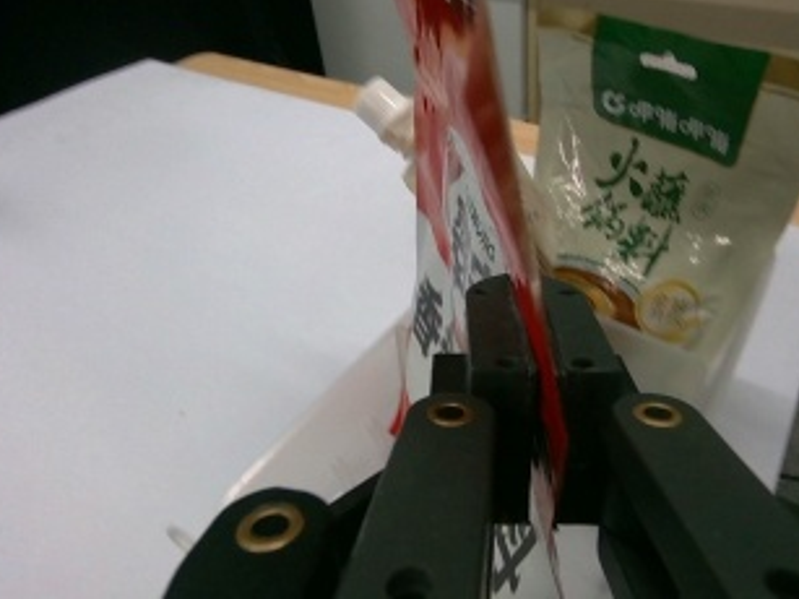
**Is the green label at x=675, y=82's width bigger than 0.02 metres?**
yes

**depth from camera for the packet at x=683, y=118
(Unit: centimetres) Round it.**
approximately 24 centimetres

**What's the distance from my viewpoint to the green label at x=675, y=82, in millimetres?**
approximately 228 millimetres

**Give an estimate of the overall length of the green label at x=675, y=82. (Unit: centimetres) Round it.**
approximately 7 centimetres

